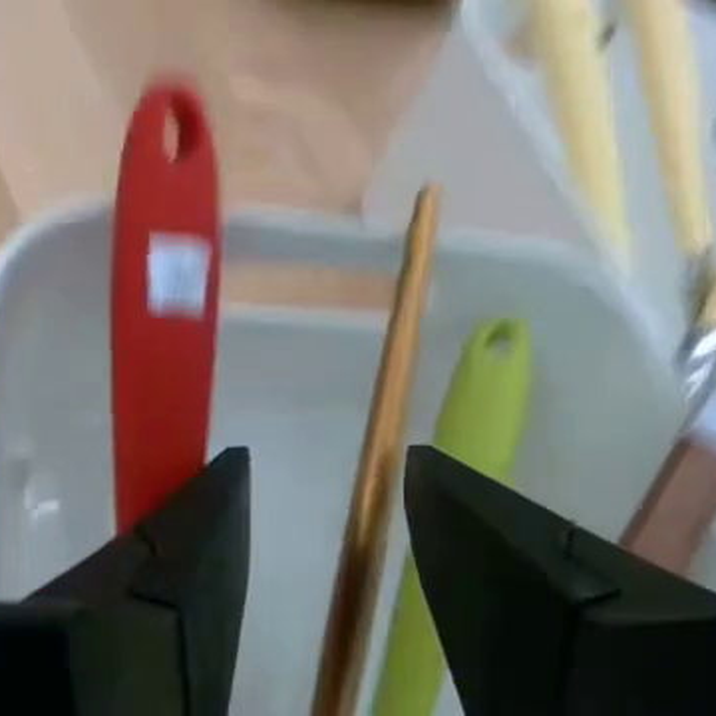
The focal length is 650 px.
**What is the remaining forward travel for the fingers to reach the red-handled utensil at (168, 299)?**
0.8 cm.

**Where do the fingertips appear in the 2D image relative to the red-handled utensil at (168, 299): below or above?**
The fingertips appear below the red-handled utensil at (168, 299) in the 2D image.

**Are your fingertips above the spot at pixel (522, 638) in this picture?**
Yes.

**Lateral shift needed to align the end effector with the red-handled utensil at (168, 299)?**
2.6 cm left, roughly.

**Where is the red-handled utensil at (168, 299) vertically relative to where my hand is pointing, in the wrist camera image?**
Estimate: 2.8 cm up.

